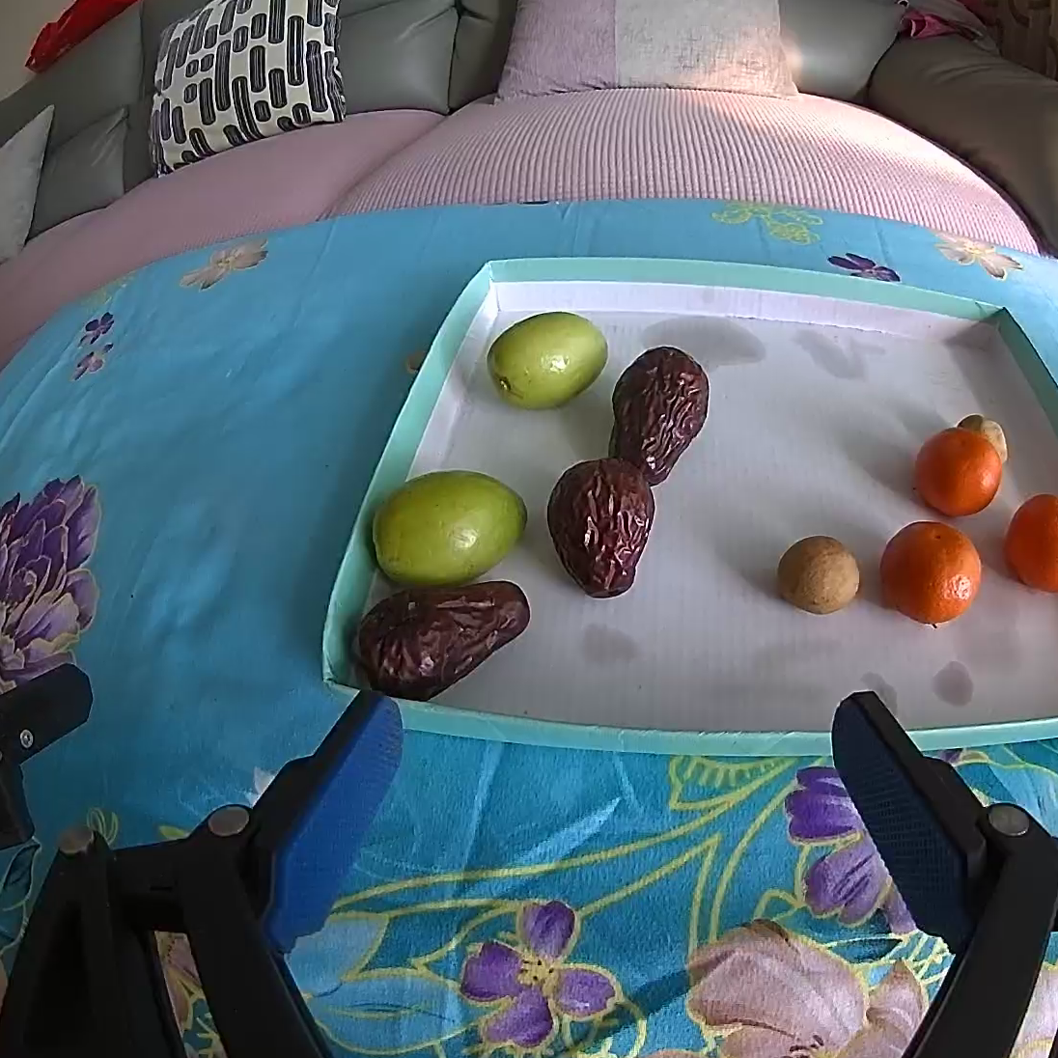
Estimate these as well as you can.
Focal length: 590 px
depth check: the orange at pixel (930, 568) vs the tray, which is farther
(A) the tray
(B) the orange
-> A
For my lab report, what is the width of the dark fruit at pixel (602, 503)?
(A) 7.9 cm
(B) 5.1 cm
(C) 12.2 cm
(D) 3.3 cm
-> D
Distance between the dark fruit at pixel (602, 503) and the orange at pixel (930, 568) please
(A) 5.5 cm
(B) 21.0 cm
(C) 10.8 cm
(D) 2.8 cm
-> C
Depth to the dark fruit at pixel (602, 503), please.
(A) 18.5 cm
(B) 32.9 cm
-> A
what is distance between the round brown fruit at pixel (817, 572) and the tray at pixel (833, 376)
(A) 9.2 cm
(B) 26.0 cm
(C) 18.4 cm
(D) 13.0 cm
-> D
